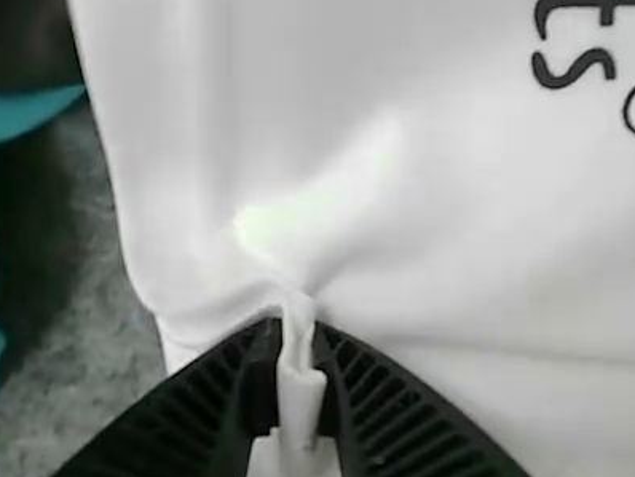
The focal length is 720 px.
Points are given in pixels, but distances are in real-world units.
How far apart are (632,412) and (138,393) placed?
85 mm

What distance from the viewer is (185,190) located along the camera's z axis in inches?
4.73

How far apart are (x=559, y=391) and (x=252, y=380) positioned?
0.167 feet

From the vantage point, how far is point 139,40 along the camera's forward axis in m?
0.112

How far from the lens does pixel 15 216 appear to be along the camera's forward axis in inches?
5.13

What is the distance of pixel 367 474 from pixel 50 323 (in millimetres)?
69

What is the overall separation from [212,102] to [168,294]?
3.3cm

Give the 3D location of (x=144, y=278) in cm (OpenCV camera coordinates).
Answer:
(-2.9, 0.7, 12.3)

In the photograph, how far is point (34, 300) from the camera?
0.132 metres

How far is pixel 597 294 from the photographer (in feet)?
0.378

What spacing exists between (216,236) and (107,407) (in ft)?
0.128

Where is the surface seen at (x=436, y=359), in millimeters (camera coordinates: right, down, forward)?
(20, 21, 123)

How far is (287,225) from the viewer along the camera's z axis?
0.392 ft

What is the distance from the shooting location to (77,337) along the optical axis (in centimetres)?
13.2

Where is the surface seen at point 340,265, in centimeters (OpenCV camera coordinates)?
(0.4, 0.4, 12.0)

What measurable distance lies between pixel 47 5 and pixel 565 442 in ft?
0.354

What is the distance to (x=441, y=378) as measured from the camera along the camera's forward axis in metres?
0.123

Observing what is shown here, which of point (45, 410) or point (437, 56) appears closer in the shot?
point (437, 56)

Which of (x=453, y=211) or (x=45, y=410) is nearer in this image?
(x=453, y=211)

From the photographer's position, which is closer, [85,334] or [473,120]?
[473,120]

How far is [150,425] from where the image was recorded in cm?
9.9
